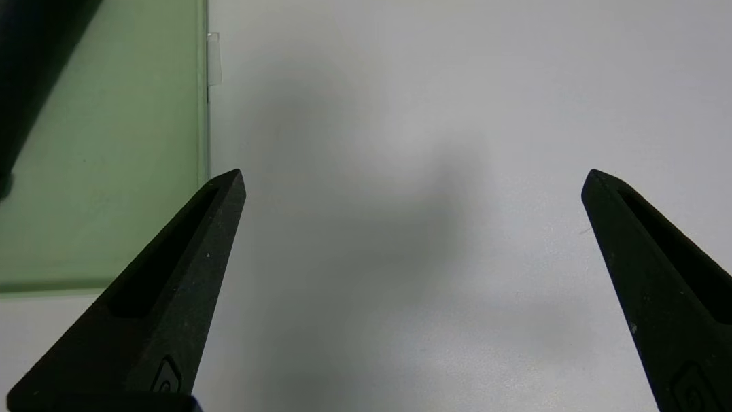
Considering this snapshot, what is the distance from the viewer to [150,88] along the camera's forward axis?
0.817ft

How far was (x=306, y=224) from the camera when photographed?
23.4 cm

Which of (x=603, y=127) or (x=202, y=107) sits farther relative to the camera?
(x=202, y=107)

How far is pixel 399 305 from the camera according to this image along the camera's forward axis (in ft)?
0.736

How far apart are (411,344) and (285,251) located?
0.081 meters

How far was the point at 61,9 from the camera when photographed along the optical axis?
234 millimetres

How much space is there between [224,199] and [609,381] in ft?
0.672

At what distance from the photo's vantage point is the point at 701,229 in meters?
0.214

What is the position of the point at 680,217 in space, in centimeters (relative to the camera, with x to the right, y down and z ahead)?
(15.7, 0.6, 21.6)

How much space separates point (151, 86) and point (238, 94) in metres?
0.051

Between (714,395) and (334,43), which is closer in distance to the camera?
(714,395)

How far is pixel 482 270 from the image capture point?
0.222 m

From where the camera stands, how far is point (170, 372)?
7.4cm

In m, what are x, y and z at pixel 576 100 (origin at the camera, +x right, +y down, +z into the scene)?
(0.110, -0.055, 0.228)

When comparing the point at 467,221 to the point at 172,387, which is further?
the point at 467,221

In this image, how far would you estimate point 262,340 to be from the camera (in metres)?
0.229

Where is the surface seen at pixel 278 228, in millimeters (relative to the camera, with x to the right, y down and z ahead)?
(-46, 12, 235)

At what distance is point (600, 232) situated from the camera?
0.102 meters

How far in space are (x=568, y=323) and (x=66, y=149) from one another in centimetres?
28.5

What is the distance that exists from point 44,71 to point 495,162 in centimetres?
24.5

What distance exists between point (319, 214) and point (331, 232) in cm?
1.1
